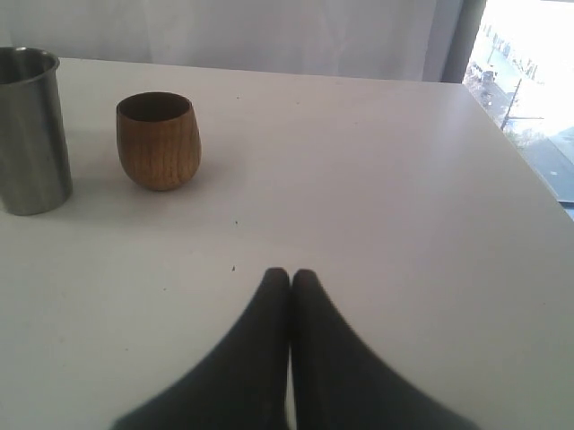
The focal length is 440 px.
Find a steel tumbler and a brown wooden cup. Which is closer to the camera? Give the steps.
Steel tumbler: pixel (31, 130), depth ≈ 36.2 cm
Brown wooden cup: pixel (157, 141), depth ≈ 41.7 cm
Compare the depths: 36.2 < 41.7
Answer: steel tumbler
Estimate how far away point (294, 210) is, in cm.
44.0
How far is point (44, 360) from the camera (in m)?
0.292
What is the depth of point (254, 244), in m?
0.397
